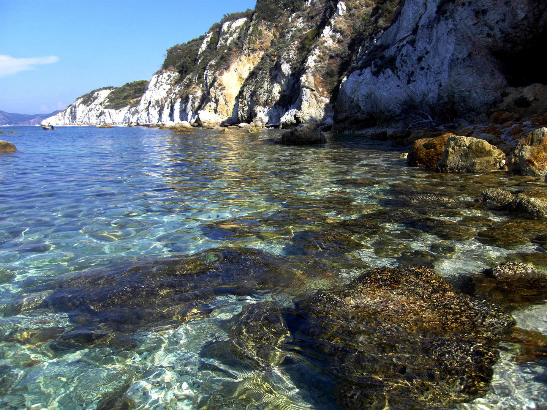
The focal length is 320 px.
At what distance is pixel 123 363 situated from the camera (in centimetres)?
203

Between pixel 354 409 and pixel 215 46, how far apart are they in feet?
191

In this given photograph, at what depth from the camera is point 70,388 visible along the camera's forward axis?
1.86 m

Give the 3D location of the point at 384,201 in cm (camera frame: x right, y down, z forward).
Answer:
(191, -7, 555)

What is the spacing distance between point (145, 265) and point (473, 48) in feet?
61.4

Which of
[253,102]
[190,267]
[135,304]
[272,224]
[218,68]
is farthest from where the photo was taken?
[218,68]

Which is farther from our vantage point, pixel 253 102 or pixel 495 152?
pixel 253 102

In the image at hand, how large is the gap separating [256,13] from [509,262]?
5089 centimetres

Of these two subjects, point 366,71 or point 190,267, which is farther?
point 366,71

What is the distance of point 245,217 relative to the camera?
4871 mm

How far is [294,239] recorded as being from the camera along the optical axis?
3.92m

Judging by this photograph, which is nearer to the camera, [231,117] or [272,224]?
[272,224]

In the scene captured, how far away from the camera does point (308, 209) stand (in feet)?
16.9

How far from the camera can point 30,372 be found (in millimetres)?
1975

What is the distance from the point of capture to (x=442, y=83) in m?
17.0

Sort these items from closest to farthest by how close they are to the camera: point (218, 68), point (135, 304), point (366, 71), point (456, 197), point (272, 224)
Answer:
point (135, 304) < point (272, 224) < point (456, 197) < point (366, 71) < point (218, 68)

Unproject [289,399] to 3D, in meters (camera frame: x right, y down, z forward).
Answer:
(0.09, 1.05, 1.76)

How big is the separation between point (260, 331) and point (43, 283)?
222 cm

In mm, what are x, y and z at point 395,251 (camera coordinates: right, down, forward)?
(1332, 508, 3527)

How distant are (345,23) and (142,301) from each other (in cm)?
3550

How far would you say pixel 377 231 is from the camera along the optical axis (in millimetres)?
4121

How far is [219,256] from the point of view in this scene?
345cm

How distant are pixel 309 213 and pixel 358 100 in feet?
64.8
